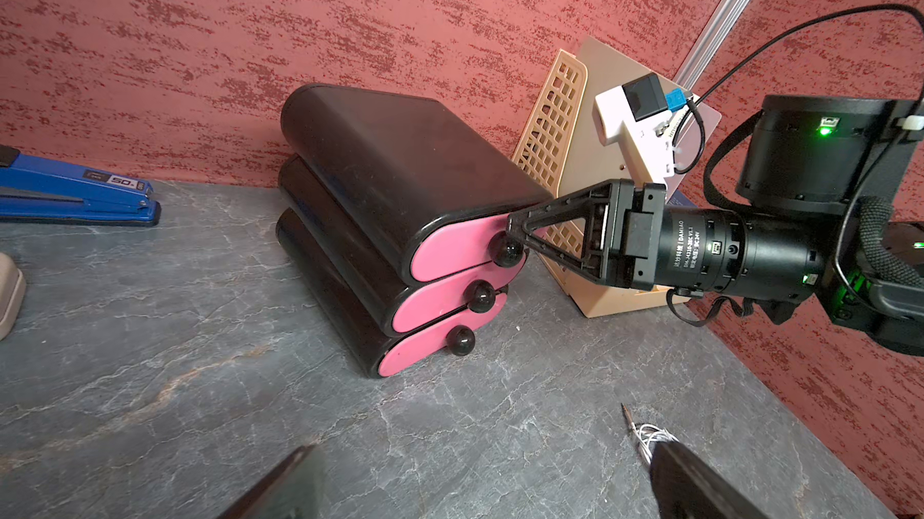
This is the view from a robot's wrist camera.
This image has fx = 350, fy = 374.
Should the TCP slide left or right to align with the round black knob seen at (459, 340)?
From what I can see, left.
How far ahead of the fingertips, along the approach axis, is the round black knob seen at (459, 340)? In cm, please.
That'd be 22.4 cm.
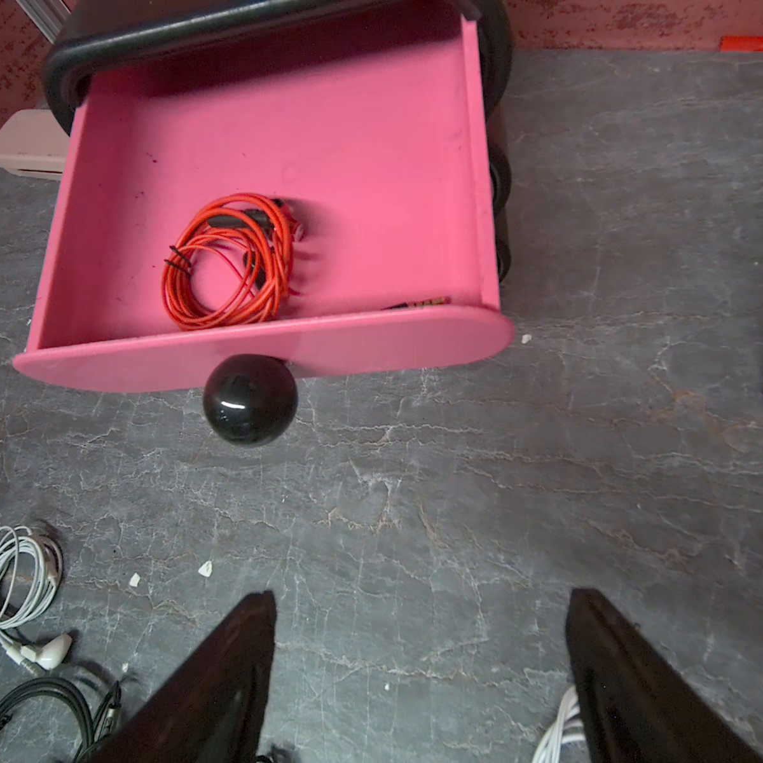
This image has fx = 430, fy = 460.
Should the TCP slide left or right to align with the round black knob?
From what I can see, left.
How far ahead of the fingertips, along the approach axis, is the round black knob? In cm, please.
That'd be 5.6 cm.
